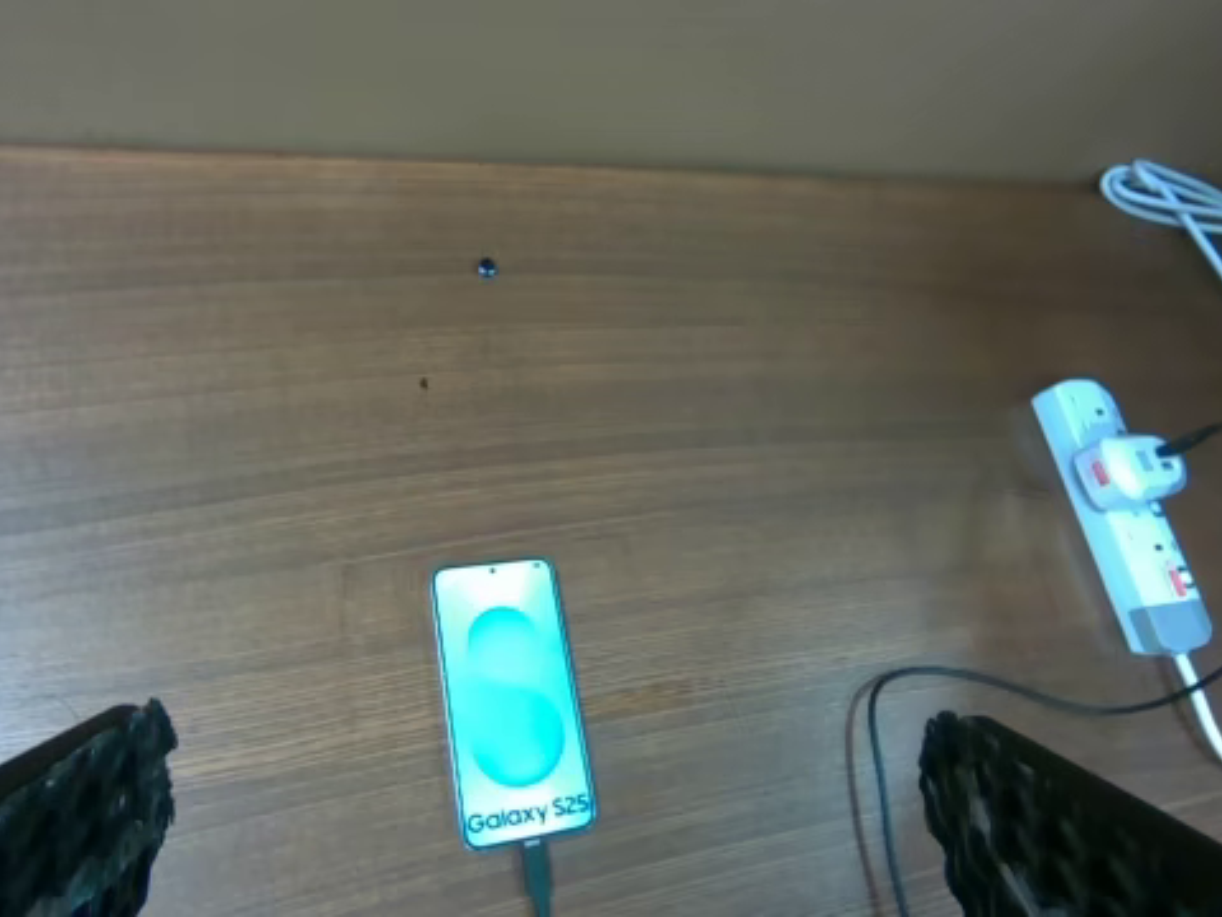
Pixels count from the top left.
- With the gripper camera fixed, should the socket be shifted right or left to centre it horizontally? Return JSON.
- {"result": "left"}
- Relative to the socket, is the phone on the left or the right in the image? Return JSON.
- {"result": "left"}
- Check this for me: is the phone narrower than 40 mm? Return JSON.
- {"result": false}
- In the image, should the phone move up or down to reach the socket? Return JSON.
- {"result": "up"}
